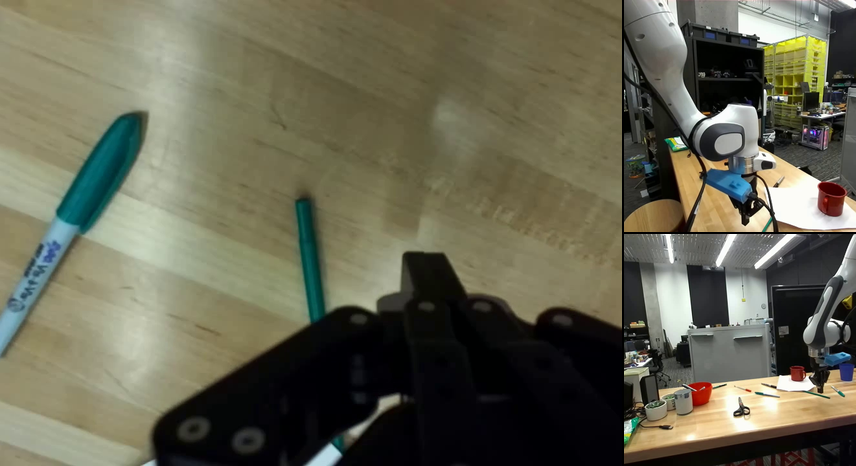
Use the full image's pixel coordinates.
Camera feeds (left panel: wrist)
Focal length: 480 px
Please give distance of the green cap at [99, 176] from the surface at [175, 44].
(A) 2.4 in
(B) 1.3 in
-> A
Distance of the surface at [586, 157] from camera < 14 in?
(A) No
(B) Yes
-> B
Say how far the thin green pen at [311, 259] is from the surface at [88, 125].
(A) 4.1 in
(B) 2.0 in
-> A
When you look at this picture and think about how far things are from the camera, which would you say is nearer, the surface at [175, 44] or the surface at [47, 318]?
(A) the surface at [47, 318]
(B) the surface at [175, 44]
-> B
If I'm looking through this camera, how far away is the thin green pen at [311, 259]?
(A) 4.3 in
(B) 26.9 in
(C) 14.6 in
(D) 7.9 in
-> D
